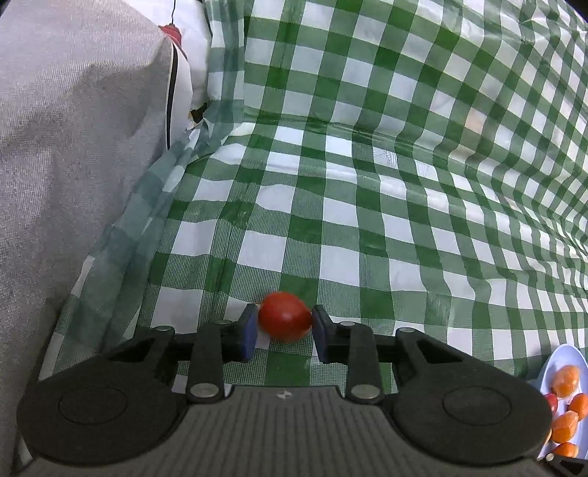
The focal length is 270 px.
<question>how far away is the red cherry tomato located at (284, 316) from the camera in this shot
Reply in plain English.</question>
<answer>The distance from the camera to the red cherry tomato located at (284, 316) is 14.2 centimeters.</answer>
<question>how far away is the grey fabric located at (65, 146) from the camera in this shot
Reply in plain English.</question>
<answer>The distance from the camera to the grey fabric located at (65, 146) is 10.5 centimeters.</answer>
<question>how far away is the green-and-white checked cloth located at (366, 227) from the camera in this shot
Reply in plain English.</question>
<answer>The distance from the camera to the green-and-white checked cloth located at (366, 227) is 24.0 centimeters.</answer>
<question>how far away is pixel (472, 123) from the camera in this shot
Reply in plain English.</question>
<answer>The distance from the camera to pixel (472, 123) is 28.6 centimeters.</answer>
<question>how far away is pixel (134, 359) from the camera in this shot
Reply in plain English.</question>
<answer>The distance from the camera to pixel (134, 359) is 7.3 centimeters.</answer>
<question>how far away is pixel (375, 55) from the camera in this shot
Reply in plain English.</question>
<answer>The distance from the camera to pixel (375, 55) is 25.0 centimeters.</answer>
